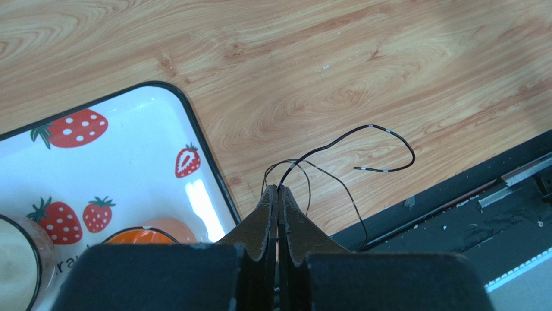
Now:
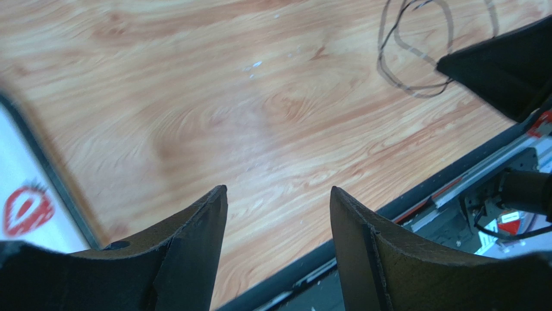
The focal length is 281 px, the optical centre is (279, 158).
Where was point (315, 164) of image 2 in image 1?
[377, 140]
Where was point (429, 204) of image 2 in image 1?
[498, 182]
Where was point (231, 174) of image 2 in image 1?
[310, 145]
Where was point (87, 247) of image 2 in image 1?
[219, 189]
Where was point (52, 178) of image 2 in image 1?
[201, 141]
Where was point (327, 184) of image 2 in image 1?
[388, 157]
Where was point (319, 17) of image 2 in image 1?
[372, 29]
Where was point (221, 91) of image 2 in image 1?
[301, 87]
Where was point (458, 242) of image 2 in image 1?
[539, 223]
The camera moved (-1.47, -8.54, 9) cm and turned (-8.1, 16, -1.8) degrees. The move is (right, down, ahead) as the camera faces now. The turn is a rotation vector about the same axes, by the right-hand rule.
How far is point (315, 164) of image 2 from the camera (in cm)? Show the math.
Same point in image 1: (377, 140)
Lens distortion: small
Without the rotation = (377, 140) rotated by (8.1, -16, 1.8) degrees = (297, 103)
Disparity in y = 103 − 164 = -61 px
Pixels from centre = 103 − 158 = -55 px
Depth = (focal length × move down − pixels from centre × move ahead) ÷ disparity = (281 × (-8.54) − (-55) × 9) ÷ (-61) = (-2399.74 − (-495)) ÷ (-61) = -1904.74 ÷ (-61) = 31.2 cm
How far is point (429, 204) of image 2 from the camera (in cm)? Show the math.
Same point in image 1: (498, 182)
Lens distortion: small
Without the rotation = (498, 182) rotated by (8.1, -16, 1.8) degrees = (392, 146)
Disparity in y = 146 − 204 = -58 px
Pixels from centre = 146 − 158 = -12 px
Depth = (focal length × move down − pixels from centre × move ahead) ÷ disparity = (281 × (-8.54) − (-12) × 9) ÷ (-58) = (-2399.74 − (-108)) ÷ (-58) = -2291.74 ÷ (-58) = 39.5 cm
